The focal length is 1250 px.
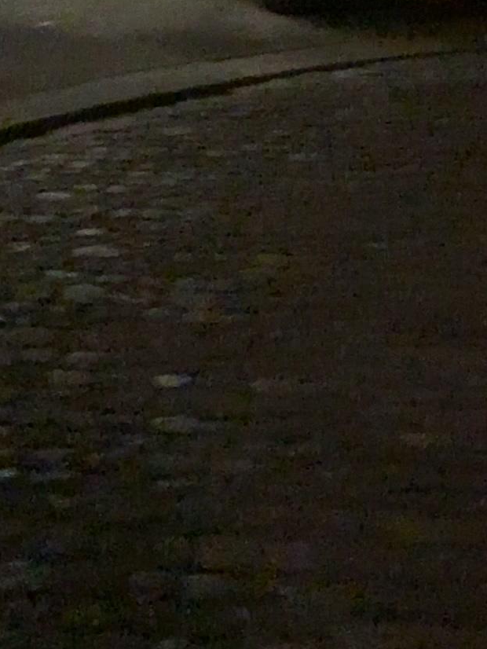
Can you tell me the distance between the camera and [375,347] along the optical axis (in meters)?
2.92

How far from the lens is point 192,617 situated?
207 centimetres

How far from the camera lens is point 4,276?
130 inches

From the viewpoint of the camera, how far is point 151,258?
3403mm

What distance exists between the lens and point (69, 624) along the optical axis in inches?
81.3

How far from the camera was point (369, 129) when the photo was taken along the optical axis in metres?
4.51

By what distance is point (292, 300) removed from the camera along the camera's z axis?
10.4 ft

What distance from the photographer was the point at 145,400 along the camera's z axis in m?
2.72

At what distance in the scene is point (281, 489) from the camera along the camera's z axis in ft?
7.89
